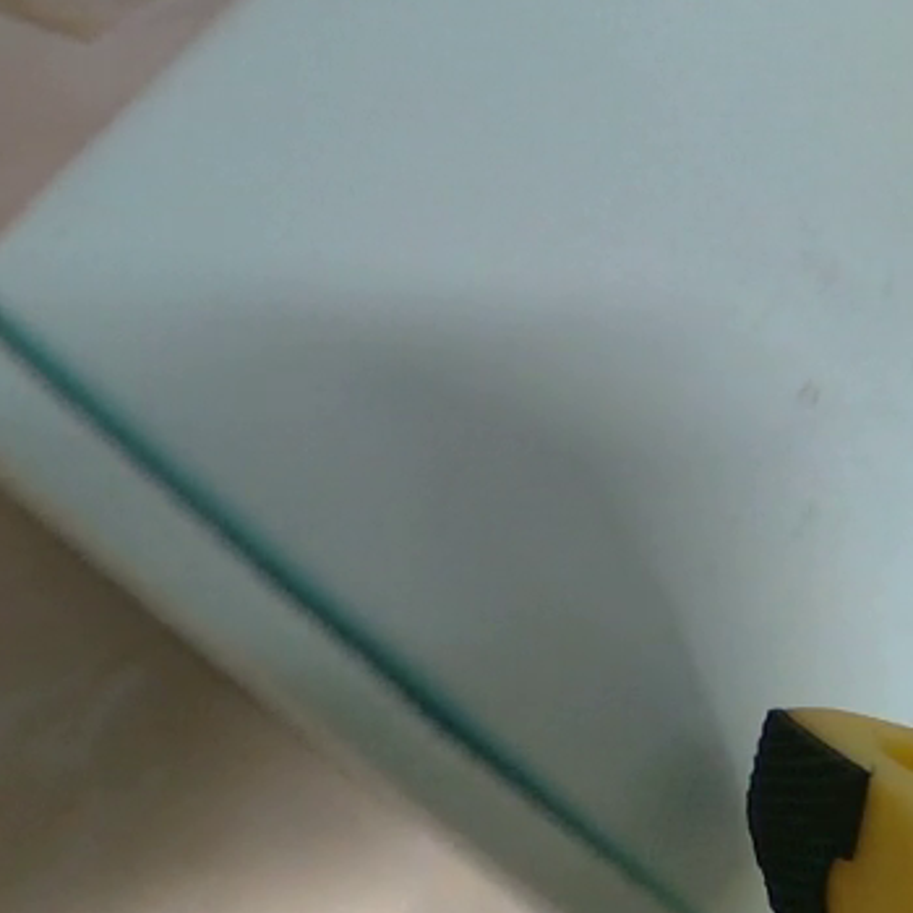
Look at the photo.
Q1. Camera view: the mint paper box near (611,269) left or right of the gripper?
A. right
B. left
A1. A

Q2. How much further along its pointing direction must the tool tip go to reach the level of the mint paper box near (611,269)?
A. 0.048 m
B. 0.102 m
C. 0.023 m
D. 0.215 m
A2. C

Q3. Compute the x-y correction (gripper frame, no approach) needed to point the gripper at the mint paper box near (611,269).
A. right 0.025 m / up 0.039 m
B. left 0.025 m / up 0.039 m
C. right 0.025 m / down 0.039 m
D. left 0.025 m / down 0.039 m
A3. A

